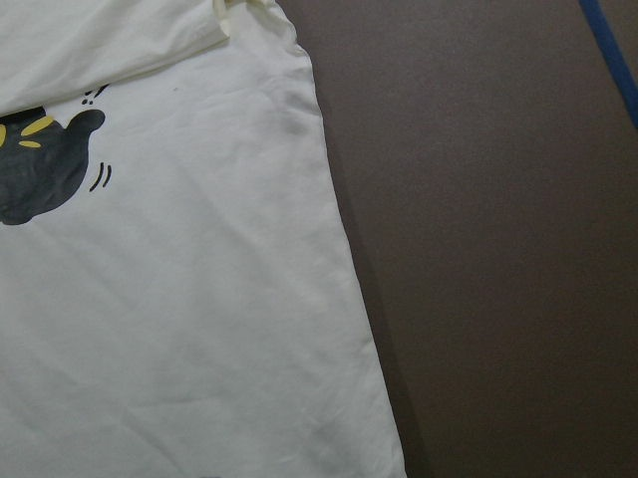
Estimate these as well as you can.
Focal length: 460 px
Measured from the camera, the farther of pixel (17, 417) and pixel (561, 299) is pixel (17, 417).
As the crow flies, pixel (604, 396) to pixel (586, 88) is 0.169 meters.
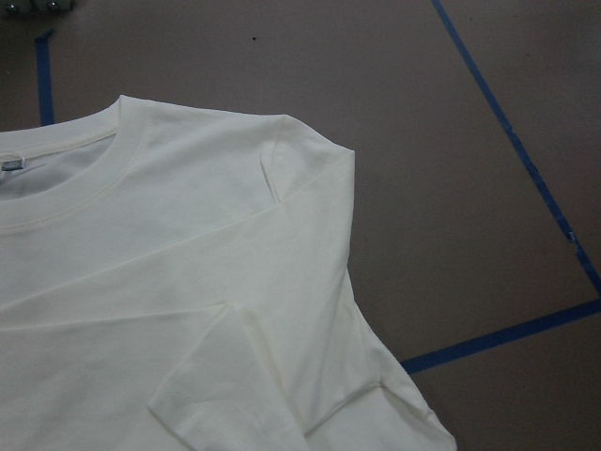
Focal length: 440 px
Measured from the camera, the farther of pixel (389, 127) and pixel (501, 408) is pixel (389, 127).
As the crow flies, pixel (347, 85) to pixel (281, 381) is 0.257 meters.
